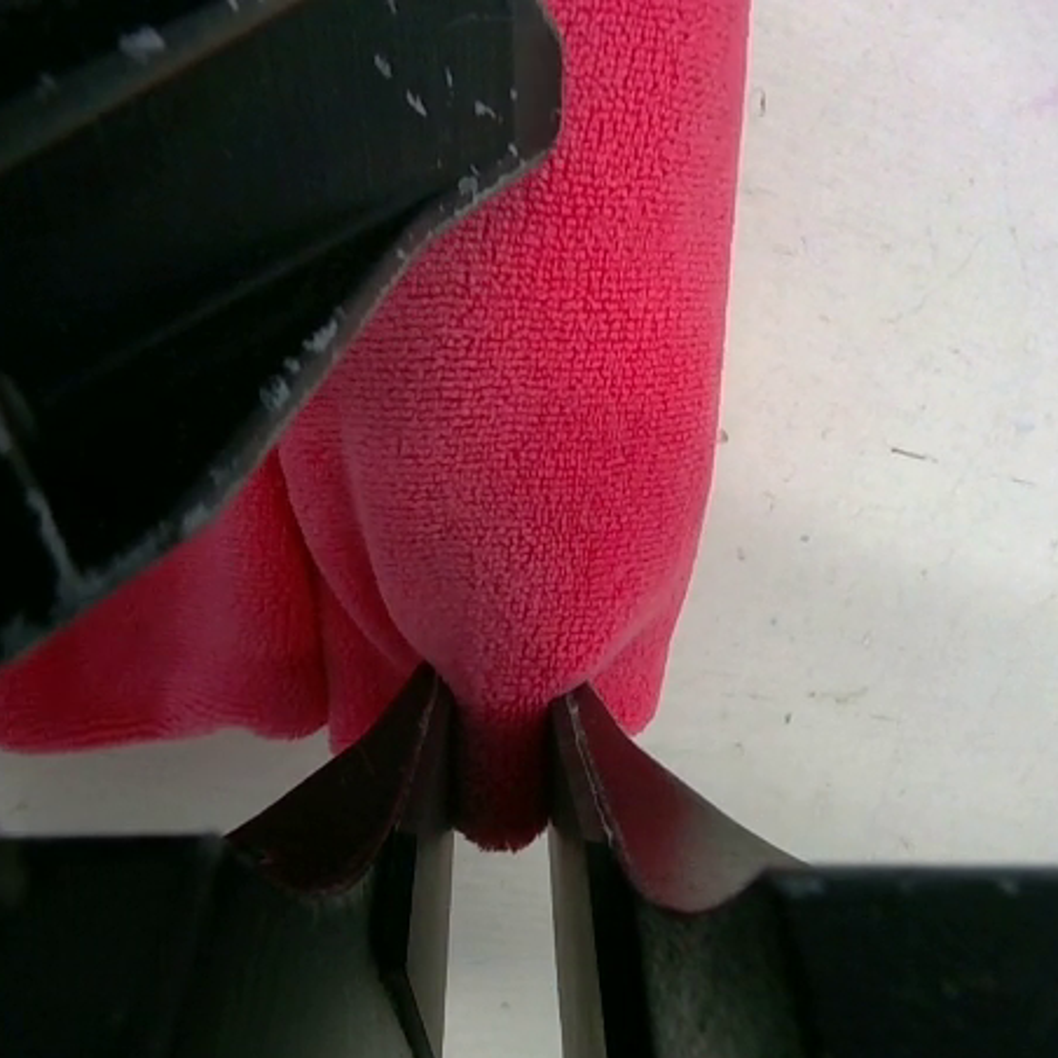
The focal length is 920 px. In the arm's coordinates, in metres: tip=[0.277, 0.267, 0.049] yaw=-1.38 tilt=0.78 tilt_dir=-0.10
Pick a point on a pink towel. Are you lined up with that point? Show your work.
Pink towel: at (478, 509)
Where the gripper would land if lowered straight down: (501, 687)
Gap right in the image ≈ -0.008 m
Gap up in the image ≈ 0.030 m
Image right, in the arm's axes = (cos(yaw), sin(yaw)) = (cos(-1.38), sin(-1.38)) = (0.190, -0.982)
Image up, in the arm's axes = (-sin(yaw), cos(yaw)) = (0.982, 0.190)
Move = gap right × image right + gap up × image up = -0.008 × (0.190, -0.982) + 0.030 × (0.982, 0.190) = (0.028, 0.014) m
New position = tip + move = (0.277, 0.267) + (0.028, 0.014) = (0.305, 0.281) m
Length of the move = √(0.028² + 0.014²) = 0.031 m
Lined up (within 0.02 m)? 0.031 ≥ 0.02, so no
